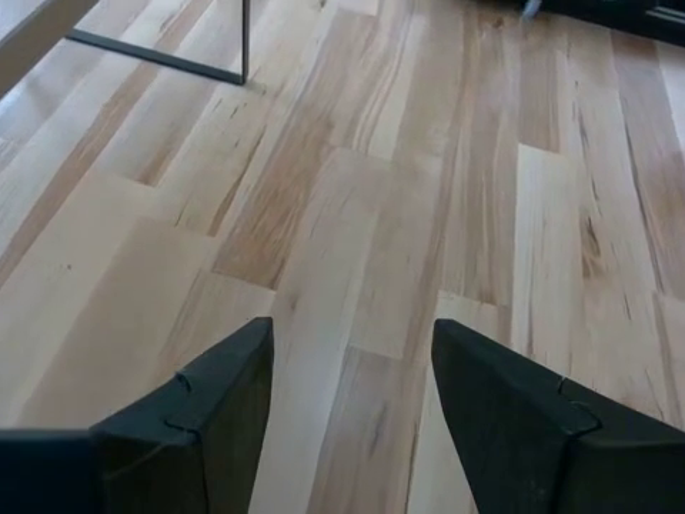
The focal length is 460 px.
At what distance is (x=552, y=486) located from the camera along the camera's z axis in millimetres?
64

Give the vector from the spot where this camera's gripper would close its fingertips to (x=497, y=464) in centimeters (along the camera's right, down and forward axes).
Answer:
(2.1, 1.5, -3.1)

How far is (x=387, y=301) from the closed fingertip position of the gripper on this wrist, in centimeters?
15.2

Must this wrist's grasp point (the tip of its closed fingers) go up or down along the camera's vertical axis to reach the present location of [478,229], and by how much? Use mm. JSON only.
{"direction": "up", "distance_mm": 38}

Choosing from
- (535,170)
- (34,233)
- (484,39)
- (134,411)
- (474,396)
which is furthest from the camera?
(484,39)

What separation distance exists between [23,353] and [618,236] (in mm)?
358

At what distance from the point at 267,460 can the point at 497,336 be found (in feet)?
0.458

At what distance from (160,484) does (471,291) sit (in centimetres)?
24.7

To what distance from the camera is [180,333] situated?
0.231 m

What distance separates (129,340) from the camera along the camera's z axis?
224 millimetres

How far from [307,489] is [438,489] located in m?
0.061

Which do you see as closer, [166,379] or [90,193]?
[166,379]

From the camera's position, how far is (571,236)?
0.309 meters

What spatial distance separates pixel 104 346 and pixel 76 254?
5.8 cm

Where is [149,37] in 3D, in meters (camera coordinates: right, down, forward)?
(-0.148, -0.168, 0.346)

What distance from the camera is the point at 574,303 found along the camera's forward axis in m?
0.281

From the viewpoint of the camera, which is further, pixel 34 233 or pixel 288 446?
pixel 34 233

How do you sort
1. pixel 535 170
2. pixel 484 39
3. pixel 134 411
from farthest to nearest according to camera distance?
pixel 484 39, pixel 535 170, pixel 134 411

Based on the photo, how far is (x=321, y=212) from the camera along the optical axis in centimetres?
28.5

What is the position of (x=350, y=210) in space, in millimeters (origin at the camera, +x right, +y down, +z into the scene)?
(5, -29, 289)

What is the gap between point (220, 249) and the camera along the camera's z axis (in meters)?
0.260

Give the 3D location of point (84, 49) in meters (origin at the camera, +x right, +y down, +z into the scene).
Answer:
(-0.189, -0.153, 0.329)

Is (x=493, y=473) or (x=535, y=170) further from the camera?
(x=535, y=170)

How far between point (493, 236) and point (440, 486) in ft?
0.505

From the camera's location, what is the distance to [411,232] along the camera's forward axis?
0.946 feet

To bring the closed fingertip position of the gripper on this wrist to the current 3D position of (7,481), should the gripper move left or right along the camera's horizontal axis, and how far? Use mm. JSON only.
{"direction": "left", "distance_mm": 30}

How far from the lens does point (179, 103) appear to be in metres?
0.314
